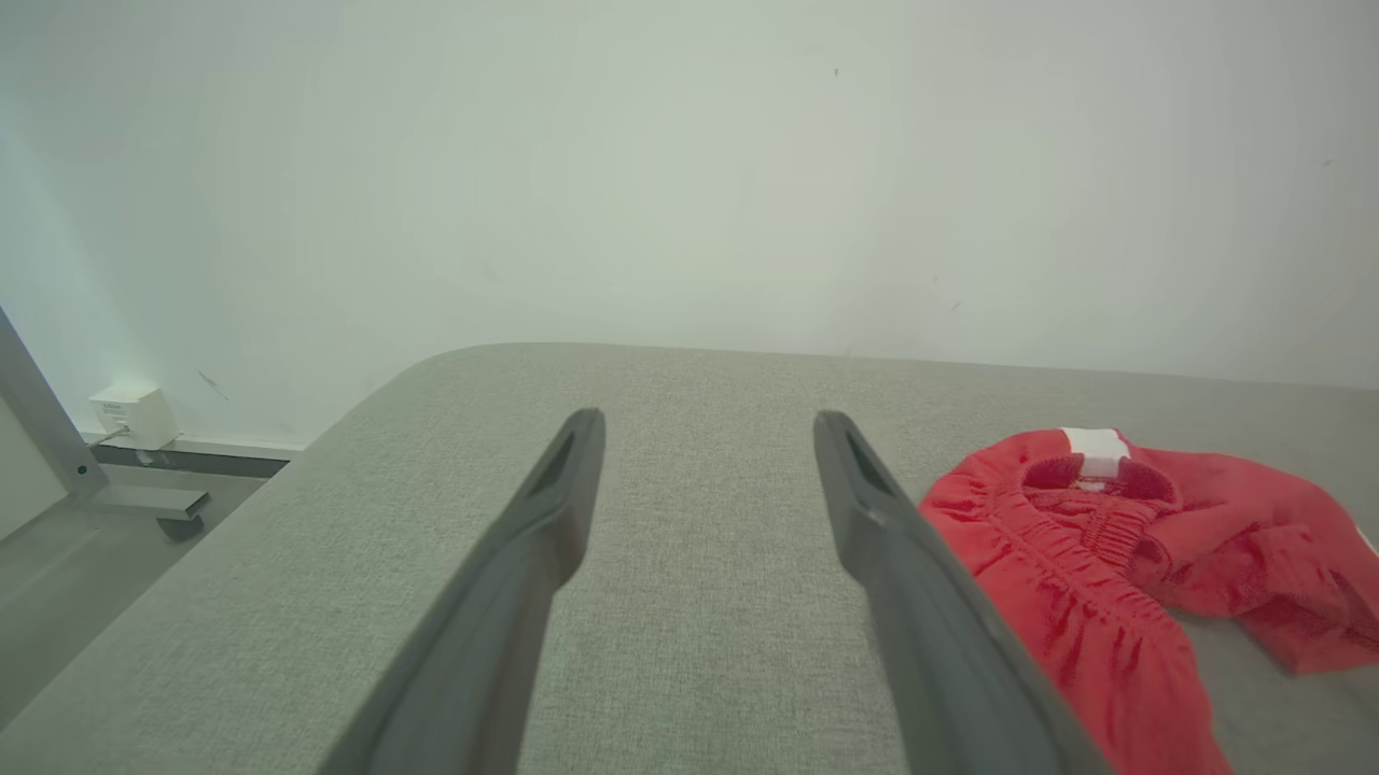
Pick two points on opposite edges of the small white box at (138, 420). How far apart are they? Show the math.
Actual size ≈ 12.1 cm
Endpoints: (117, 382), (154, 449)
Size in the image = √((154 − 117)² + (449 − 382)²) = 77 px
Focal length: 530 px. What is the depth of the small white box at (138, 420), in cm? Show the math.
Depth = focal length × actual size ÷ size in the image = 530 × 12.1 ÷ 77 = 83.3 cm
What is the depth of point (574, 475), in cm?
8.8
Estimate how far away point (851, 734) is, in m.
0.188
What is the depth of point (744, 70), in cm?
53.2
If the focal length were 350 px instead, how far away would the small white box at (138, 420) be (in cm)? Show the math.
Depth = focal length × actual size ÷ size in the image = 350 × 12.1 ÷ 77 = 55.0 cm
